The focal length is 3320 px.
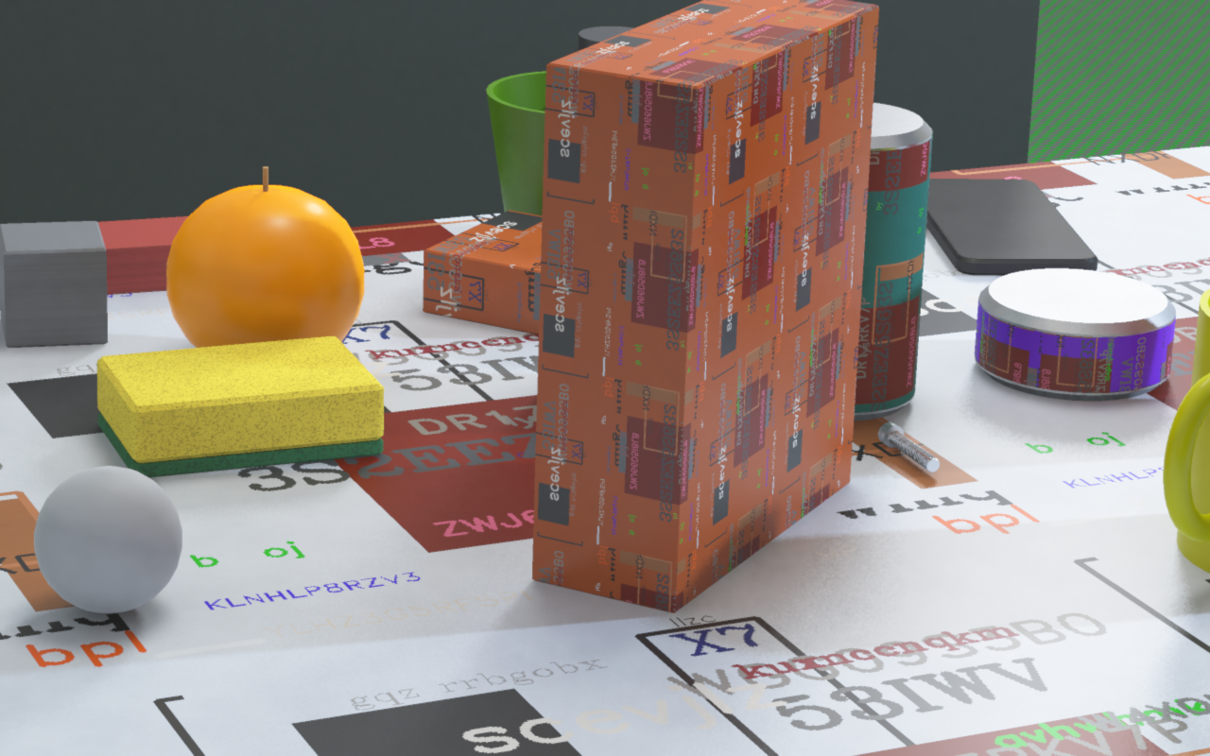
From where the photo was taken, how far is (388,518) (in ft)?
4.124

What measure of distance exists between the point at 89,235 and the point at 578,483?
0.351 m

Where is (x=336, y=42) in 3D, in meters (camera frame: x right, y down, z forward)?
(-0.152, -0.190, 1.879)

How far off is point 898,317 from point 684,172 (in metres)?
0.262

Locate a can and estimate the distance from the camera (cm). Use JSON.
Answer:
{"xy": [1075, 335], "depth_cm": 139.8}

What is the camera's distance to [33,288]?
142.3cm

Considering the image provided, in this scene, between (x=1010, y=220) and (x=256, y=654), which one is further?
(x=1010, y=220)

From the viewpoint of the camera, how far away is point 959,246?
1594mm

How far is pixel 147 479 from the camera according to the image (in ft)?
3.792

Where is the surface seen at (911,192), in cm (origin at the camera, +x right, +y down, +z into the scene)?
(12.5, -7.6, 135.1)

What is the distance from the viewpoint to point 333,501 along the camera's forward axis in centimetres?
127.2

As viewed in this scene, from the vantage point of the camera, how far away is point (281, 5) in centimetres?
185.8

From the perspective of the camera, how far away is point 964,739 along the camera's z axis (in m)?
1.088

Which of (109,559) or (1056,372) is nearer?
(109,559)

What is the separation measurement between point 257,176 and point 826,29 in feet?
2.409

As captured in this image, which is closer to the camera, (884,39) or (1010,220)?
(1010,220)

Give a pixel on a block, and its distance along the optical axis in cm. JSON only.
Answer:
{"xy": [53, 284], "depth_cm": 142.4}

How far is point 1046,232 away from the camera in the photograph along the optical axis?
1.621m

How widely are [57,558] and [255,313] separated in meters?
0.250
